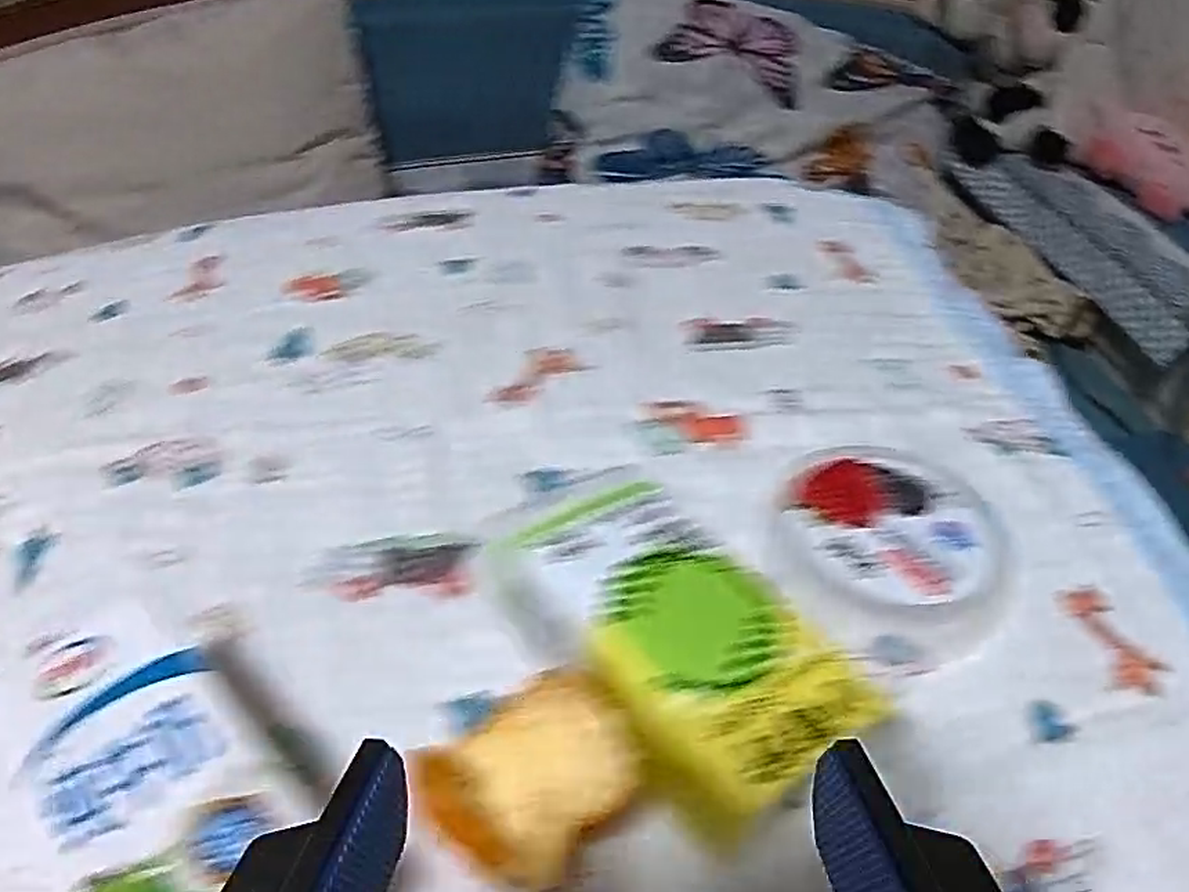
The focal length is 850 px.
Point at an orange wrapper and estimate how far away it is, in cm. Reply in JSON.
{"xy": [531, 791], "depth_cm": 20.1}
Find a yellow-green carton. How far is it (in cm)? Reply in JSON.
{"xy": [718, 660], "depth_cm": 20.6}
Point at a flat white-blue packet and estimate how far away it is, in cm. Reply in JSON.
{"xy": [123, 722], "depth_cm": 18.4}
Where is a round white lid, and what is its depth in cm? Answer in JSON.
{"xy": [897, 535], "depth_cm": 28.0}
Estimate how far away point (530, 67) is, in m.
1.073
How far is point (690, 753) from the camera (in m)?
0.190
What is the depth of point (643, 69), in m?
1.027
